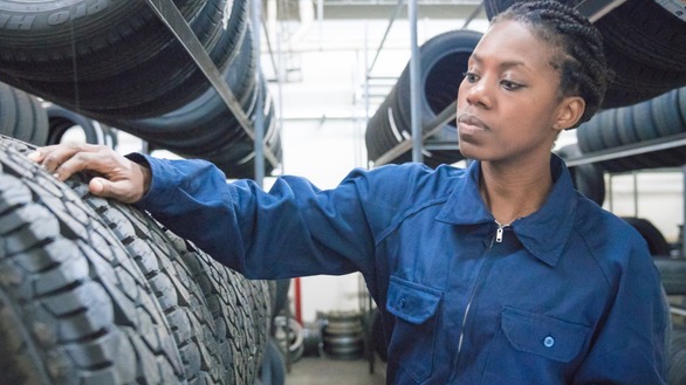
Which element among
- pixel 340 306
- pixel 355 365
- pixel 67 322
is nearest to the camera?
pixel 67 322

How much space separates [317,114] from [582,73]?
607 cm

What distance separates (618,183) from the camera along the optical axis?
23.7 feet

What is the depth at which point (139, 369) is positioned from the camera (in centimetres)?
65

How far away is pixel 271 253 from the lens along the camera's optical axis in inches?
45.8

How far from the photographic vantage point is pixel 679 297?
5.53m

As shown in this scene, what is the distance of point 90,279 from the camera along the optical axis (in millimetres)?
650

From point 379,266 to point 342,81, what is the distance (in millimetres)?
6244

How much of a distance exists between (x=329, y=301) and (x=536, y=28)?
6094 millimetres

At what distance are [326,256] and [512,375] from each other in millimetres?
383

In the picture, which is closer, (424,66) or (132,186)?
(132,186)

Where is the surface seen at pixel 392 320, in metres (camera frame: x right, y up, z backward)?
(0.09, -0.24, -1.27)

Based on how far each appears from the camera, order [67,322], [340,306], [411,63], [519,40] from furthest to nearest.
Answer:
[340,306]
[411,63]
[519,40]
[67,322]

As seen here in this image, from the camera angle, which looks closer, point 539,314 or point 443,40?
point 539,314

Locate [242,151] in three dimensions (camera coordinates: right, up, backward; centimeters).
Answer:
(-56, 23, -372)

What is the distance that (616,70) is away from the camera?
186 centimetres

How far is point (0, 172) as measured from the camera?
2.15 ft

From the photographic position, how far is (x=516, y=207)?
1.21 meters

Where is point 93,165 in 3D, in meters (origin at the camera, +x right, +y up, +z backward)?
(-0.34, 0.04, -0.91)

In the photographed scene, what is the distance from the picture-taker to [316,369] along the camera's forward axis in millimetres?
5706

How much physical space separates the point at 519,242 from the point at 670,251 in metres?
4.66

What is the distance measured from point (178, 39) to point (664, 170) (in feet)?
19.6

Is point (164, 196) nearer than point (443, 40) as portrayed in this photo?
Yes
